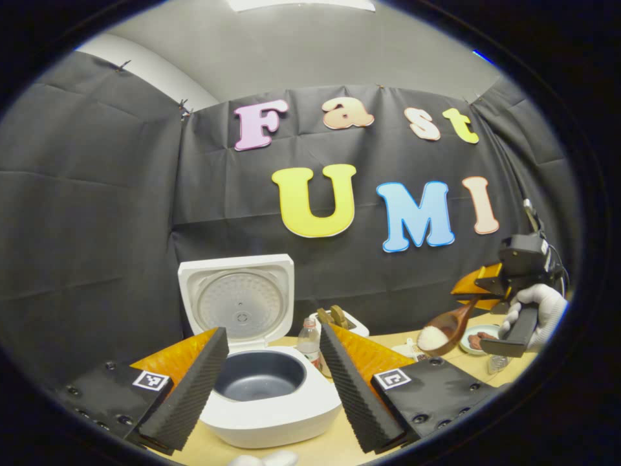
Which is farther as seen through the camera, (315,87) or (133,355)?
(315,87)

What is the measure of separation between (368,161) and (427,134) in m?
0.418

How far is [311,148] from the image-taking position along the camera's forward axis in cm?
88.8

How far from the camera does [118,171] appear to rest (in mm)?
512

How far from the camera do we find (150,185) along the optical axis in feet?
2.313

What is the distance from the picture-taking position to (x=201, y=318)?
38.4 centimetres

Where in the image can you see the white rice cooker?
[272, 404]

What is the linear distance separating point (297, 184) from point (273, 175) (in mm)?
124

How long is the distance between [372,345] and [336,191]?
0.786 meters

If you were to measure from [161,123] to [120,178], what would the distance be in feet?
1.606

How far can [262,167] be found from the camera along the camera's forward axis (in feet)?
2.922

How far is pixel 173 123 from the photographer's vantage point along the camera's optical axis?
843 millimetres

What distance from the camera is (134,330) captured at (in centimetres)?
49.3

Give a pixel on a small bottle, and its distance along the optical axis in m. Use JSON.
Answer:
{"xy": [308, 336], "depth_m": 0.494}

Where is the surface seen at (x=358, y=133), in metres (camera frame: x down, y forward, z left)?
(-0.538, 0.872, -0.250)

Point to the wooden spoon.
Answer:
(444,334)

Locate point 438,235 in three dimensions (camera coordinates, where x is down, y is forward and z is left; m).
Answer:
(0.012, 0.802, -0.584)

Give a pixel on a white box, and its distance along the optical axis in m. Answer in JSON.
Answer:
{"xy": [358, 327], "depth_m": 0.521}

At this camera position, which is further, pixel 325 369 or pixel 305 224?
pixel 305 224

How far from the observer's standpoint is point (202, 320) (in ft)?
1.267
